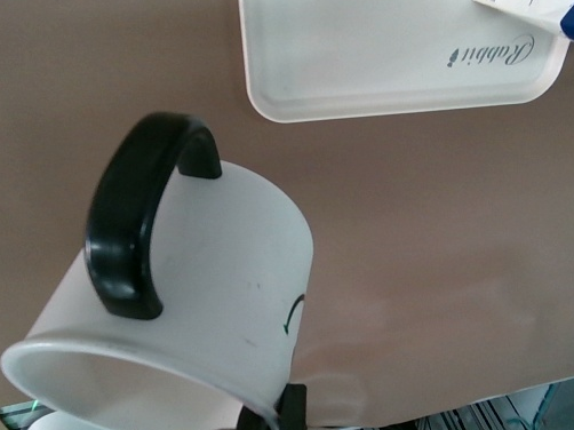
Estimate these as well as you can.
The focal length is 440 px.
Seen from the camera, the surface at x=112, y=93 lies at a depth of 38 centimeters.
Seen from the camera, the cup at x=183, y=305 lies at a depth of 13 centimeters.
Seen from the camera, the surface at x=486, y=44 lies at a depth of 41 centimeters.
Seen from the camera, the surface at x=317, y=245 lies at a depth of 51 centimeters.
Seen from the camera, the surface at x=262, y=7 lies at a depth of 36 centimeters.
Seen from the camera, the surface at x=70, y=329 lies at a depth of 12 centimeters.
